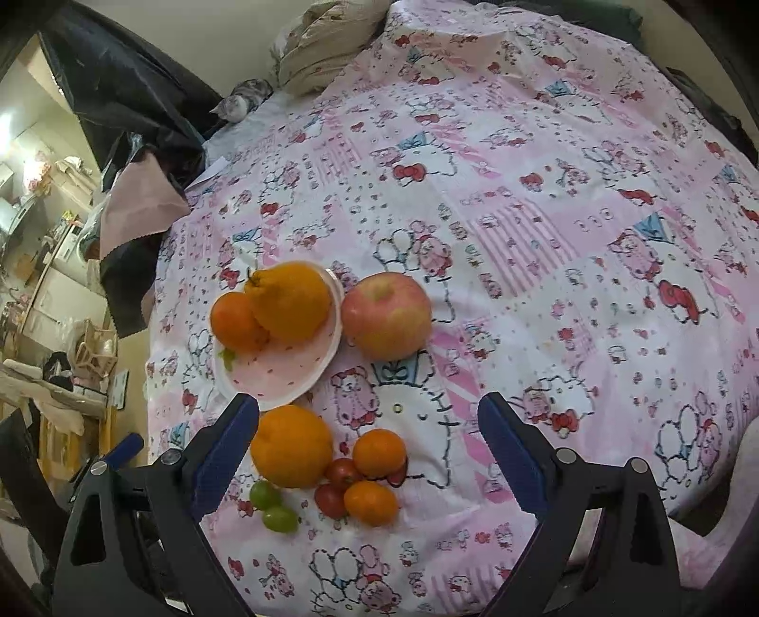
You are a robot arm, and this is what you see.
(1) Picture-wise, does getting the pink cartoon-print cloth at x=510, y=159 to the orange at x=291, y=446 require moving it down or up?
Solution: Down.
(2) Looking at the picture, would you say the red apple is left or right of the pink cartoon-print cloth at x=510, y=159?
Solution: Left.
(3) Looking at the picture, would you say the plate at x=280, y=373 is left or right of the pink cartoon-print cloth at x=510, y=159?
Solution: Left.
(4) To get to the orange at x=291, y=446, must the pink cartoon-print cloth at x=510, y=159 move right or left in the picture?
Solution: Left.
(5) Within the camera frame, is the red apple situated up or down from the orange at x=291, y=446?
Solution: Up.
